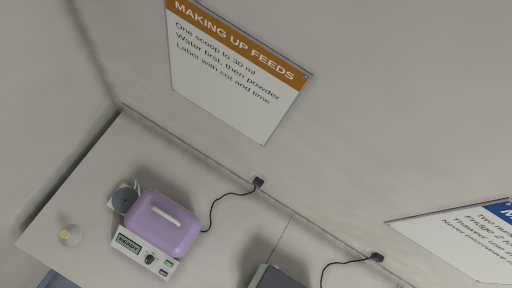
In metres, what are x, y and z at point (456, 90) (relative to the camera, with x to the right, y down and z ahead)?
(0.268, -0.072, 0.502)

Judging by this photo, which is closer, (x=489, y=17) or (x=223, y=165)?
(x=489, y=17)

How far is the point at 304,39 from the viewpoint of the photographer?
57.9 centimetres

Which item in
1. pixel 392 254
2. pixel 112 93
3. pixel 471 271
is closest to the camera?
pixel 471 271

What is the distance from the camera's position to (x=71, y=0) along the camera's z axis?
3.007ft

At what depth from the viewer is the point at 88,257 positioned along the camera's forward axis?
4.352 ft

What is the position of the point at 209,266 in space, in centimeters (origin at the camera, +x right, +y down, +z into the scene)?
(-17.2, 45.3, 138.8)

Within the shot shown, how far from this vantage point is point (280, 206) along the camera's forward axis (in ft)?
4.782

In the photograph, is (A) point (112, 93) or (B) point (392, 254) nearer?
(B) point (392, 254)

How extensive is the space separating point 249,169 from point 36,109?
2.211 feet

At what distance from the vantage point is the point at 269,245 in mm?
1448

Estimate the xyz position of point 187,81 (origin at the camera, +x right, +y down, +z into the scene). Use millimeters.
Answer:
(-172, -157, 942)

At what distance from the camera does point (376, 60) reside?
21.04 inches

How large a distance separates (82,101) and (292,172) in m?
0.754

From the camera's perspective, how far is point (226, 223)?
1.444 metres

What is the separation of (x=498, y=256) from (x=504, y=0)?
0.678 metres

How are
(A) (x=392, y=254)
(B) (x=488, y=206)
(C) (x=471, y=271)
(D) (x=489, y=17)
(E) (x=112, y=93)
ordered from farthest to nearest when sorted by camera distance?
(E) (x=112, y=93) → (A) (x=392, y=254) → (C) (x=471, y=271) → (B) (x=488, y=206) → (D) (x=489, y=17)

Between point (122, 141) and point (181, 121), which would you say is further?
point (122, 141)

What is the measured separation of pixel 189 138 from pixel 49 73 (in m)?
0.511

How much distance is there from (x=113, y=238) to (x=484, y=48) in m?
1.242

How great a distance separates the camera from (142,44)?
91.1 cm

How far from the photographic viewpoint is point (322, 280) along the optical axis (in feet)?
4.739

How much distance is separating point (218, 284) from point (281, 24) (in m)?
1.075
